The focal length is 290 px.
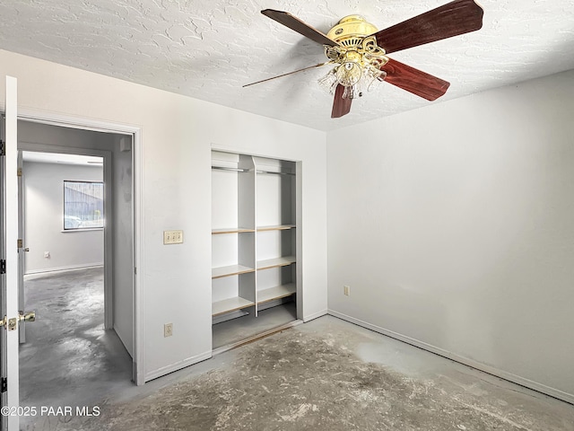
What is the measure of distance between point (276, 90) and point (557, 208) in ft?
7.73

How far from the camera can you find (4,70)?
1811 mm

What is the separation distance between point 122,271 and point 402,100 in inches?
130

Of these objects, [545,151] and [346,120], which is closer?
[545,151]

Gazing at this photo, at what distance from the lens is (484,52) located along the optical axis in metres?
1.86

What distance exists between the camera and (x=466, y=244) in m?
2.64

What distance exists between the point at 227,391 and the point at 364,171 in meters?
2.60

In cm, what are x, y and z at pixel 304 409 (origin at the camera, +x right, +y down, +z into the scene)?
(12, 138, 206)

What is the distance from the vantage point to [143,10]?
1.45m

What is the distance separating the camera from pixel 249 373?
8.25 feet

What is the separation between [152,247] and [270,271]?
1931 mm

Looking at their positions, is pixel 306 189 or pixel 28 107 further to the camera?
pixel 306 189

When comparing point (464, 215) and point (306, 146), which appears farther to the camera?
point (306, 146)

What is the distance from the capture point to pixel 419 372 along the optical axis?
8.28ft

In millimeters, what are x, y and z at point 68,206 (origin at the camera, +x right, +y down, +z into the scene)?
(-5162, -201, 6859)

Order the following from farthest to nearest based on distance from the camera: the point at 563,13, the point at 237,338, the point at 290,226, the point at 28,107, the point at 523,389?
1. the point at 290,226
2. the point at 237,338
3. the point at 523,389
4. the point at 28,107
5. the point at 563,13

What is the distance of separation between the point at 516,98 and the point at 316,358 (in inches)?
111

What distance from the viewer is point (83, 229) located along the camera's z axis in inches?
278

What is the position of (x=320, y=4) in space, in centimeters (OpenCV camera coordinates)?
(16, -103, 141)

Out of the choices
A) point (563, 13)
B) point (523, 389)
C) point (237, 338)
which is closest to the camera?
point (563, 13)

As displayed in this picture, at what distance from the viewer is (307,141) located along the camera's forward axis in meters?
3.62

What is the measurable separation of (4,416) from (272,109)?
2.81 metres

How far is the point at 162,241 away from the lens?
8.16 feet
